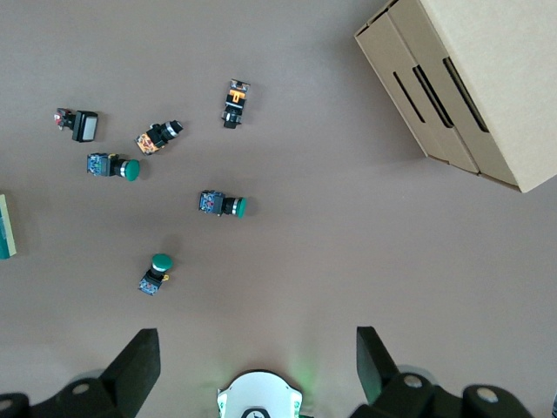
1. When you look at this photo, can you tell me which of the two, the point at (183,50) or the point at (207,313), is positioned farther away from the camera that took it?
The point at (207,313), it's more distant.
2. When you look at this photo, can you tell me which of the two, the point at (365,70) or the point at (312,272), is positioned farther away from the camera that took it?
The point at (312,272), it's more distant.
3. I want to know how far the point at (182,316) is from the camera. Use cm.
It's roughly 69.5 cm from the lens.
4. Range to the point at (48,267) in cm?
Approximately 66.0 cm.
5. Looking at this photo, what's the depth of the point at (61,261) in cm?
65.6 cm or so.
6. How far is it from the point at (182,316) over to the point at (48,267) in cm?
About 28.0 cm apart.
